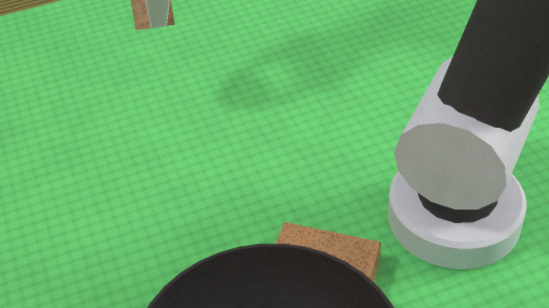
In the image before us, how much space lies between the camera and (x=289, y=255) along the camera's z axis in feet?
2.075

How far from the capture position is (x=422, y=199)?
0.705m

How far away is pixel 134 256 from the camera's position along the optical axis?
727mm

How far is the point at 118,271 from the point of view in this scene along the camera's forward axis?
0.715 metres

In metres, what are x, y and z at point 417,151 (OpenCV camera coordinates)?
(0.110, -0.002, 0.636)

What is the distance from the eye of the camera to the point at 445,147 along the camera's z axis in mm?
620

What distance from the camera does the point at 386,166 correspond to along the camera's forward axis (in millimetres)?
792

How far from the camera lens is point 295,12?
982 mm

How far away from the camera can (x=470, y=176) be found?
628 millimetres

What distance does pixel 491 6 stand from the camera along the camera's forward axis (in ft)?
1.801
